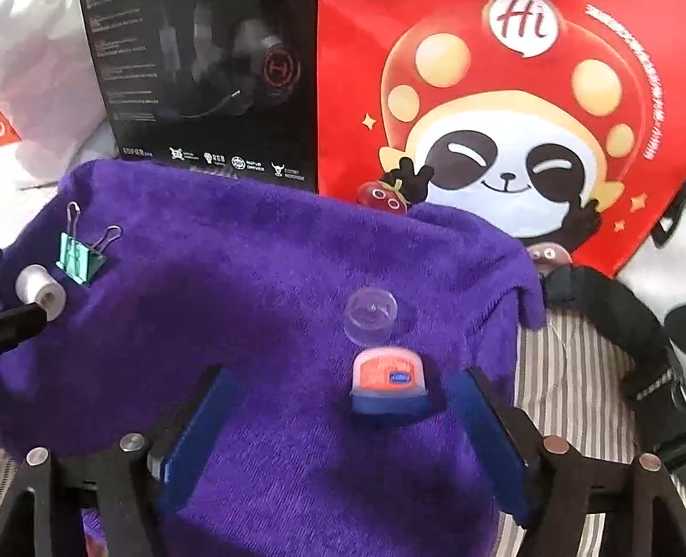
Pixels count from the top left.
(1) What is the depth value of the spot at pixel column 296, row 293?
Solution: About 20.5 cm.
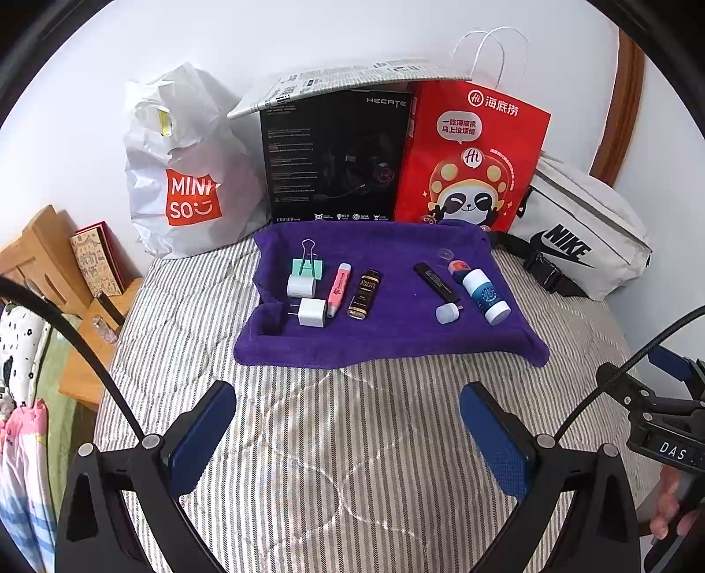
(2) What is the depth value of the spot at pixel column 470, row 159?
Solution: About 34.0 cm.
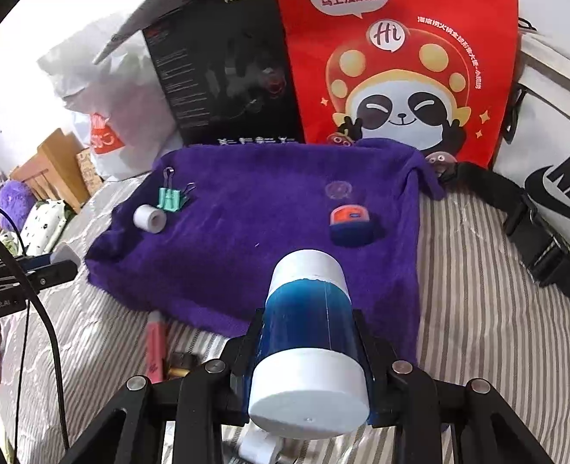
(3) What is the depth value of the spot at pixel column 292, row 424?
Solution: About 6.4 cm.
